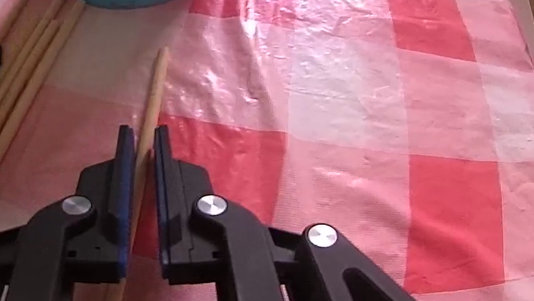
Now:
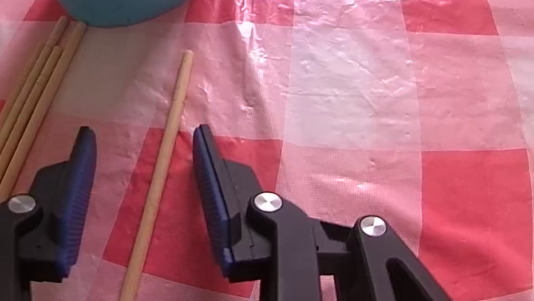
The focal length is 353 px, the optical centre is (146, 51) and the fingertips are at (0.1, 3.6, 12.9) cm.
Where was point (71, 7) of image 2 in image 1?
out of view
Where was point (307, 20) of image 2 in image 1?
[307, 25]
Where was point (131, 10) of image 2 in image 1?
out of view
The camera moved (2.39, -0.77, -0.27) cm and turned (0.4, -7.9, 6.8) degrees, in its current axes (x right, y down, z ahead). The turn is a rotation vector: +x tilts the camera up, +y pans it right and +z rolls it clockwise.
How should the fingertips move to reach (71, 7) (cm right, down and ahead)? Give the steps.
In image 1: out of view, so can't triangulate
Depth ≈ 18.5 cm
Right of the camera = (x - centre x) * depth / focal length = (71 - 146) * 18.5 / 353 = -3.9 cm
Down from the camera = (y - centre y) * depth / focal length = (7 - 51) * 18.5 / 353 = -2.3 cm
Offset = (right, down, depth) - fingertips = (-3.9, -2.3, 18.5) - (0.1, 3.6, 12.9) = (-4.0, -5.9, 5.6) cm
Between the fingers? no
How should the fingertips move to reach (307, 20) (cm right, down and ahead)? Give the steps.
In image 1: (307, 25)
Lens distortion: significant, but it mostly cancels in the depth
Without the rotation = (307, 25) rotated by (-0.4, 7.9, -6.8) degrees = (365, 2)
Disparity in x = 365 - 307 = 58 px
Pixels from centre = 365 - 146 = 219 px
Depth = (focal length * move right - pixels from centre * move ahead) / disparity = (353 * 2.39 - 219 * (-0.27)) / 58 = (843.67 - (-59.13)) / 58 = 902.8 / 58 = 15.6 cm
Right of the camera ≈ 7.7 cm
Down from the camera ≈ -1.5 cm
Offset = (right, down, depth) - fingertips = (7.7, -1.5, 15.6) - (0.1, 3.6, 12.9) = (7.6, -5.1, 2.7) cm
Between the fingers? no
